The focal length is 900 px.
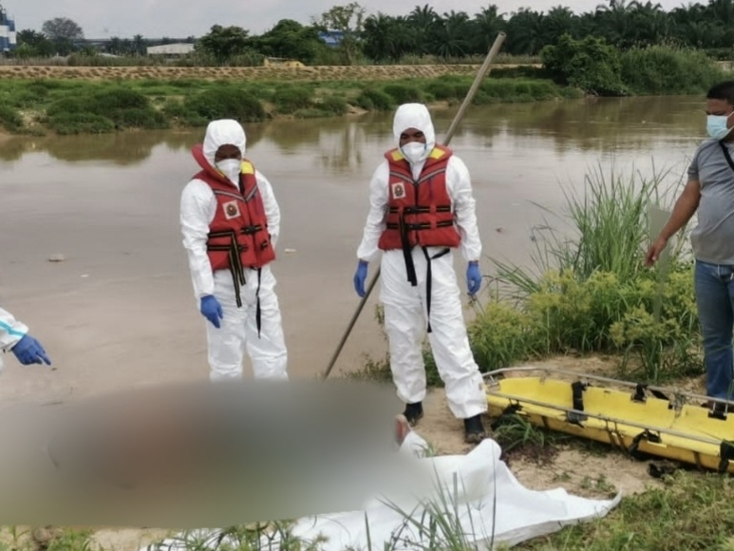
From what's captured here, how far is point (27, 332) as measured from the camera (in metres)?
2.75

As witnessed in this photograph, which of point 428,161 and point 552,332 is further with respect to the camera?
point 552,332

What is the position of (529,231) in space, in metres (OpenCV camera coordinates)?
(1.02, -0.28, 5.69)

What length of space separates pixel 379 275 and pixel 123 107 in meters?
1.31

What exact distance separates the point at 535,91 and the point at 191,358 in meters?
1.98

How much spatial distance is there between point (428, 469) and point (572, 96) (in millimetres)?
1167

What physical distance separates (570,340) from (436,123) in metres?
1.44

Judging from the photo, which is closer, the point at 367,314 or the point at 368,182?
the point at 368,182

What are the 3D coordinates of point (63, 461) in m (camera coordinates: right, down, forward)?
(-0.72, 0.44, 2.08)

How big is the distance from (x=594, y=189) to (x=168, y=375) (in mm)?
2303

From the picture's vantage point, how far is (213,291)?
12.1 ft

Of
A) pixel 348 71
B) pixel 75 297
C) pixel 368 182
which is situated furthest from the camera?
pixel 368 182

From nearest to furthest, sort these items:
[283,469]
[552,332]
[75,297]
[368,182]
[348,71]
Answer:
[283,469] < [348,71] < [75,297] < [368,182] < [552,332]

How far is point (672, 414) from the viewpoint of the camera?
362 centimetres

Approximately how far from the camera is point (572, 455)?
3.58 m

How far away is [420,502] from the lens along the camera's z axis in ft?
7.19

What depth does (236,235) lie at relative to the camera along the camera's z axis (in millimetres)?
3668

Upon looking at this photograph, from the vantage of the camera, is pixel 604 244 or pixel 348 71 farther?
pixel 604 244

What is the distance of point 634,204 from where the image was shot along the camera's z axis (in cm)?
486

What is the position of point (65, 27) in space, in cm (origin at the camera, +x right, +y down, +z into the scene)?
(-68, -56, 202)

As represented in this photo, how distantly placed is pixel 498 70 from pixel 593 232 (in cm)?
191

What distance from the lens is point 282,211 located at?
14.2 ft

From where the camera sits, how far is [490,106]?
3.52m
